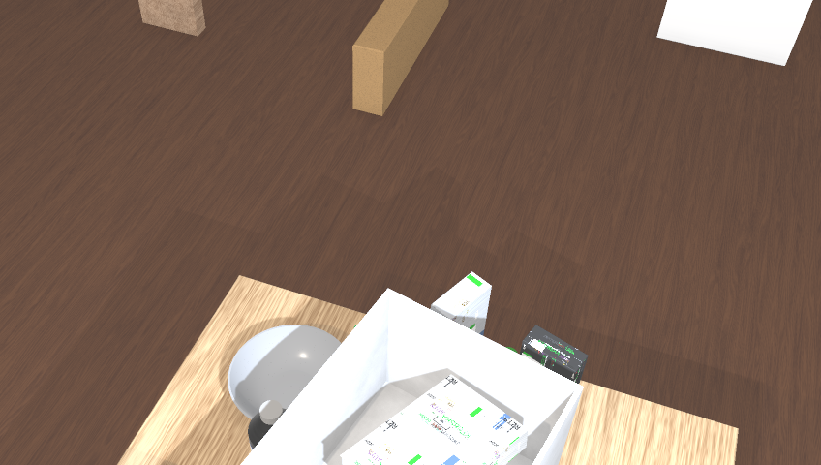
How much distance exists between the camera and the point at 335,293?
2498 millimetres

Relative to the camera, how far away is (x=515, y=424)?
1.152m

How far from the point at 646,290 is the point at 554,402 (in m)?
1.450

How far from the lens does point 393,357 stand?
1341mm

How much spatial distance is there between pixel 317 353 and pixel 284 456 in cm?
28.1

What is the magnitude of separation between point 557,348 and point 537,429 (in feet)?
0.391

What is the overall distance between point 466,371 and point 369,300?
1.242 m

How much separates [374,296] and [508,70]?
118.1 centimetres

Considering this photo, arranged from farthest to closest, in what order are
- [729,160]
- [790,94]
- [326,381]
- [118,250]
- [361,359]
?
[790,94], [729,160], [118,250], [361,359], [326,381]

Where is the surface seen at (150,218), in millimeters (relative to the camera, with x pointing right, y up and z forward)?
(-782, 42, 2666)

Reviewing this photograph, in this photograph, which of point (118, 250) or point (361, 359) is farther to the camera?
point (118, 250)

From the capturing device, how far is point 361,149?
9.578 ft

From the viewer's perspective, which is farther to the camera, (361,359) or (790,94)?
(790,94)

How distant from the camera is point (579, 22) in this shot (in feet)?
11.443

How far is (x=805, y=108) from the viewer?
3.173 meters

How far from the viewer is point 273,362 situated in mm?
1402

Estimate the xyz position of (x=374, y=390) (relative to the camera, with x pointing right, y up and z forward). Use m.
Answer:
(-0.056, -0.243, 1.363)

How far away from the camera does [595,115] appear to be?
3093mm

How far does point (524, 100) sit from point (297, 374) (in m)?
1.959

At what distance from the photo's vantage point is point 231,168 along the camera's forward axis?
2.833m

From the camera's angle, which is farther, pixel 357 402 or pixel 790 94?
pixel 790 94

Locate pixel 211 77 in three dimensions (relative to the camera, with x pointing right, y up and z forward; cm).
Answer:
(-70.7, 54.9, 314.8)

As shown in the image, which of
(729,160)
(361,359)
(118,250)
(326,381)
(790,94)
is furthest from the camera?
(790,94)
